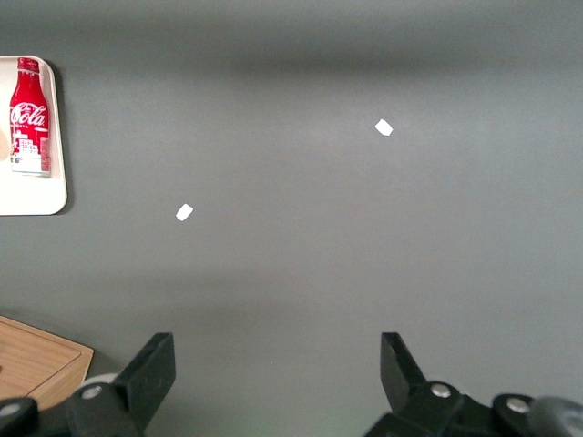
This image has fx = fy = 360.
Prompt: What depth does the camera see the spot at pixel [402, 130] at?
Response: 57.4cm.

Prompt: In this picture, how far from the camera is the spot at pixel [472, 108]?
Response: 57.2cm.

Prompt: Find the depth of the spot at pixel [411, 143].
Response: 57.7cm.

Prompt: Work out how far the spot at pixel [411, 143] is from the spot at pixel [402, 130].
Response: 2.5cm.

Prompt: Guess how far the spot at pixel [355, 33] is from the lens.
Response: 55.3cm.

